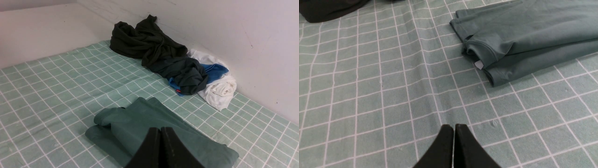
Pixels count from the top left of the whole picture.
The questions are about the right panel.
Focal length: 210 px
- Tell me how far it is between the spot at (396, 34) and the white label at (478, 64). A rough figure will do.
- Approximately 230 millimeters
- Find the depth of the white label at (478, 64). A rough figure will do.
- Approximately 394 millimeters
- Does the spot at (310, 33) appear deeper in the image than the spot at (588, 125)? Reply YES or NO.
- YES
